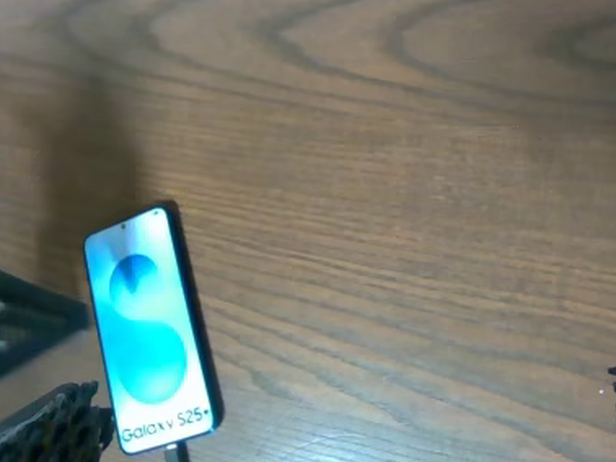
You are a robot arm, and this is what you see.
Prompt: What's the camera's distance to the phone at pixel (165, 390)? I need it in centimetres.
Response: Around 34.7 centimetres.

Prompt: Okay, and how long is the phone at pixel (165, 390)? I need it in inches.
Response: It's 6.1 inches long.

